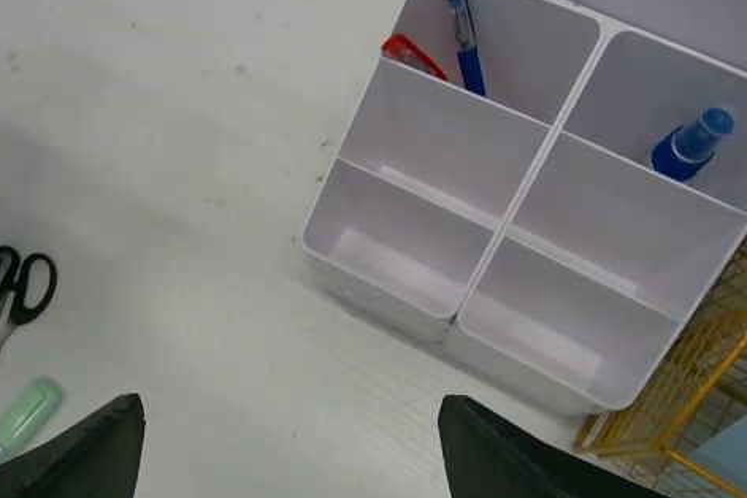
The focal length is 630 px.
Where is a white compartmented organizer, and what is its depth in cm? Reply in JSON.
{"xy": [500, 227], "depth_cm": 30.9}
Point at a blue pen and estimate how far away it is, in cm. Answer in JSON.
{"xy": [465, 32], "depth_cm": 32.0}
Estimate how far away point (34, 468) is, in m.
0.097
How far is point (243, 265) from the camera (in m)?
0.418
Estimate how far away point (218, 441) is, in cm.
39.1
